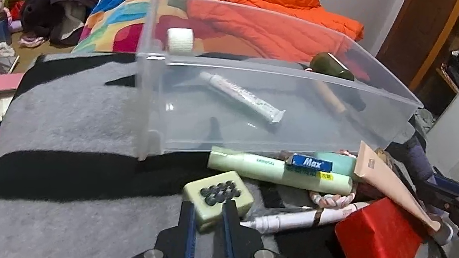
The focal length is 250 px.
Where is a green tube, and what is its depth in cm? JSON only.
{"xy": [278, 169], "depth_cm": 16.0}
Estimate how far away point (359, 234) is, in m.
0.12
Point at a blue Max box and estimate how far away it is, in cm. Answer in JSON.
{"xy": [312, 164], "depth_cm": 14.0}
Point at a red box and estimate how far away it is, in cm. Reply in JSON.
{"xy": [380, 245], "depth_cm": 11.0}
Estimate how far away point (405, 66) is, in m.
1.62
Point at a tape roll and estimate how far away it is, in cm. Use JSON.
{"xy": [181, 40], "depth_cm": 22.8}
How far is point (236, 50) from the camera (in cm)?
28.3
